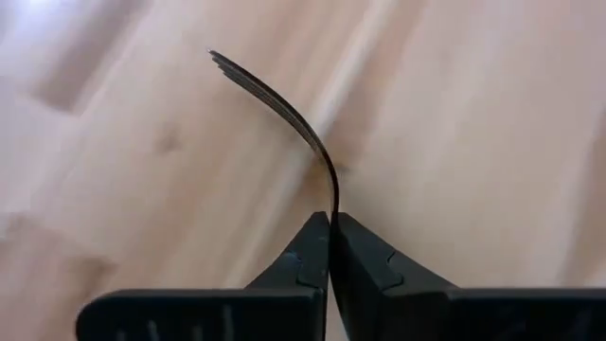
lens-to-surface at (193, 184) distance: 11.1 centimeters
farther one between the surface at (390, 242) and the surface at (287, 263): The surface at (390, 242)
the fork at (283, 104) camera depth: 11.0 centimeters
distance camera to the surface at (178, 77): 11.4 centimeters
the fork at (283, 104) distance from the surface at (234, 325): 8.6 centimeters
